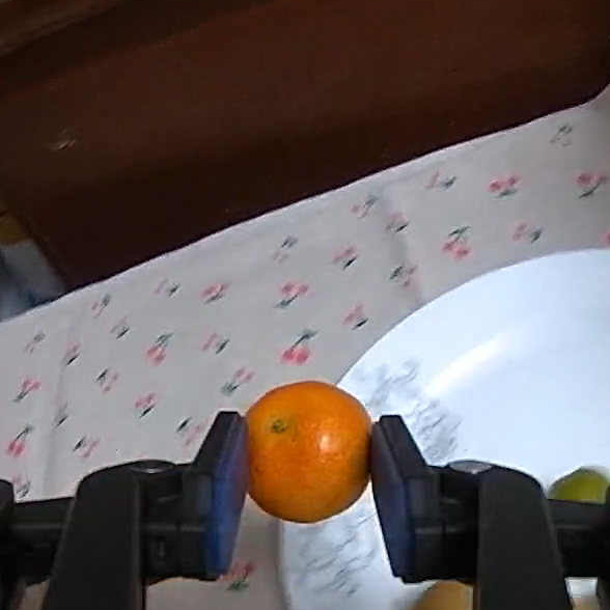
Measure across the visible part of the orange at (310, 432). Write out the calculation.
Actual size ≈ 2.7 cm
Opposite edges: (308, 382), (314, 523)
Size in pixels = √((314 - 308)² + (523 - 382)²) = 141 px
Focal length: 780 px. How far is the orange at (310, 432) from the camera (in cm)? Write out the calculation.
Depth = focal length · actual size / size in pixels = 780 · 2.7 / 141 = 14.9 cm
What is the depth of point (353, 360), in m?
0.331
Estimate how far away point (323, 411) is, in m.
0.142
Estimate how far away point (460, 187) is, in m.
0.383
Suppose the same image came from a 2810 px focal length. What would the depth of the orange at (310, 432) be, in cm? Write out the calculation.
Depth = focal length · actual size / size in pixels = 2810 · 2.7 / 141 = 53.8 cm
